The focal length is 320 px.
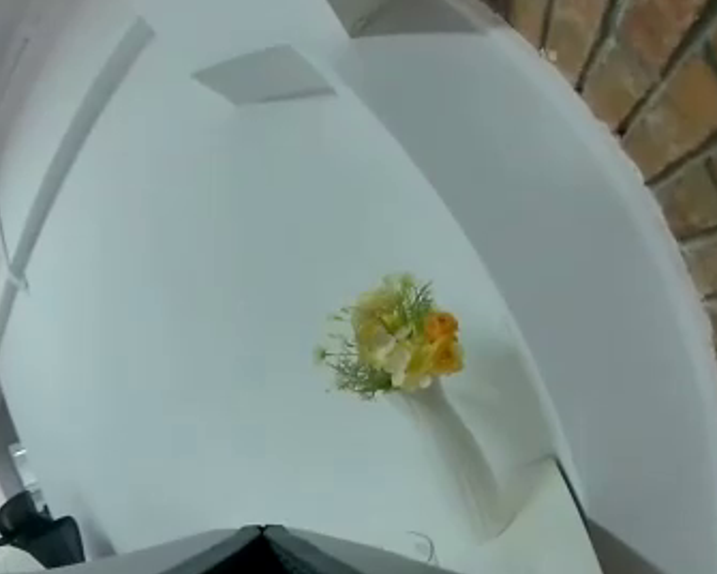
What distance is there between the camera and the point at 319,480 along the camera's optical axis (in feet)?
1.85

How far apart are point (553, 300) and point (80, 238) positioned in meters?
1.17

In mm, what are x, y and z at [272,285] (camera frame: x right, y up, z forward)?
(-158, 5, 595)

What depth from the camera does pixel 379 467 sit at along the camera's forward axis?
0.53 meters

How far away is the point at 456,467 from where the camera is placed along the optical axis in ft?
1.18

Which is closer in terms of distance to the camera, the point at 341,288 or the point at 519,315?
the point at 519,315

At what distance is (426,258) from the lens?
51.3cm

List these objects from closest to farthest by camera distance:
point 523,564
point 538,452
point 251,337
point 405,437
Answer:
point 523,564 → point 538,452 → point 405,437 → point 251,337

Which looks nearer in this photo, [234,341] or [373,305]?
[373,305]

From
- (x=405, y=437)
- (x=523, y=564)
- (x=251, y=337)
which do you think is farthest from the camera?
(x=251, y=337)

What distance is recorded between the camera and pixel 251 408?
1.994ft

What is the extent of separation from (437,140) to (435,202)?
7.0 centimetres

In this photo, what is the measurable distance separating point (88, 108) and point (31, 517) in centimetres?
157.6

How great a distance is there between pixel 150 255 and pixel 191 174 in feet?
0.74

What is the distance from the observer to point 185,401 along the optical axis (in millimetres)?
663

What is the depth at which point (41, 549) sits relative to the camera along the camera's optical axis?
1.972 feet

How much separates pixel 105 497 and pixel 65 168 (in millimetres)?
1252

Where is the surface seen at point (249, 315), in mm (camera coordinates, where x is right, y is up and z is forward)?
(-212, -53, 611)

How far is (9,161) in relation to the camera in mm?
911

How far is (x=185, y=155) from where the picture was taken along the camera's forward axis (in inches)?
26.04

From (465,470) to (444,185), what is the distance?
0.33 meters

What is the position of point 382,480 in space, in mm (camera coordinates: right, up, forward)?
(58, -344, 529)

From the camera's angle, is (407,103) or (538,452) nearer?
(407,103)
